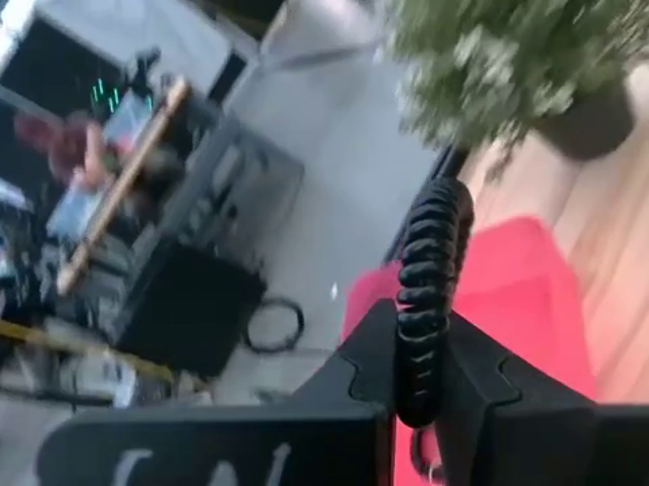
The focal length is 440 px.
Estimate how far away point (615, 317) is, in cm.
30.0
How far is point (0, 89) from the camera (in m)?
3.383
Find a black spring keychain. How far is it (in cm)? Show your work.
Location: (425, 300)
Edges: (404, 421), (447, 178)
Apparent span = √((447 - 404)² + (421 - 178)²) = 247 px
Real span ≈ 5.1 cm
Depth = focal length × real span / apparent span = 440 × 5.1 / 247 = 9.1 cm
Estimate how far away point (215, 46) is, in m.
4.441
